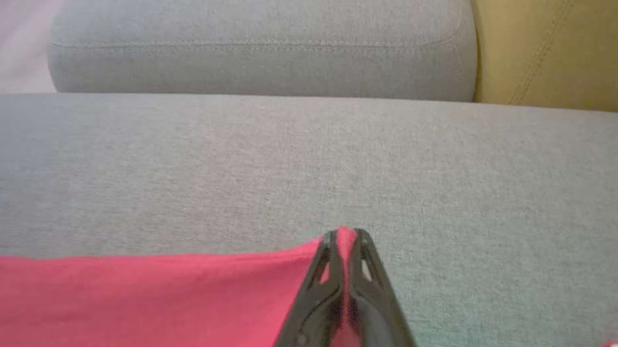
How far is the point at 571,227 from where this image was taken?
16.9 centimetres

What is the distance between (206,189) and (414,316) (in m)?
0.155

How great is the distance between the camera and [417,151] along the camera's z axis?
0.225m

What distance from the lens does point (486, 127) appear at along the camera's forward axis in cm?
23.6

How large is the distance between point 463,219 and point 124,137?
25.2 centimetres

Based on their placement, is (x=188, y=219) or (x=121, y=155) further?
(x=121, y=155)

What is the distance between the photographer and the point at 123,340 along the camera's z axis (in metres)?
0.150

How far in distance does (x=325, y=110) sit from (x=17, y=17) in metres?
1.795

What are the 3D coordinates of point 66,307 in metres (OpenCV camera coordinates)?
(-0.117, 0.065, 0.161)

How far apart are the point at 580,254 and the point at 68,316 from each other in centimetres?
26.1

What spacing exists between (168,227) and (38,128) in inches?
6.50

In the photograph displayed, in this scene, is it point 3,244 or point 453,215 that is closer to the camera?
point 453,215

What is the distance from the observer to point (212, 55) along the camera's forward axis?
41.8 centimetres

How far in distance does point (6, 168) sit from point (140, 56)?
0.229 metres

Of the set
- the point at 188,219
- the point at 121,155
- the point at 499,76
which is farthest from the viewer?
the point at 499,76

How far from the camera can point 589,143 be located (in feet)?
0.693

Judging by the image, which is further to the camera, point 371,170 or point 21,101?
point 21,101

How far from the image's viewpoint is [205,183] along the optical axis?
0.768ft

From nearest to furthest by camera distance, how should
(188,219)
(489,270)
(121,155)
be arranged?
(489,270) → (188,219) → (121,155)

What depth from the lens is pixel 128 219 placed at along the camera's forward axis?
0.216m

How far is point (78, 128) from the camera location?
280 millimetres

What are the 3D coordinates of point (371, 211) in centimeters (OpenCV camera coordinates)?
(3.8, 2.3, 19.6)

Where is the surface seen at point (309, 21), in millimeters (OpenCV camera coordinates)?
(2, -174, 402)
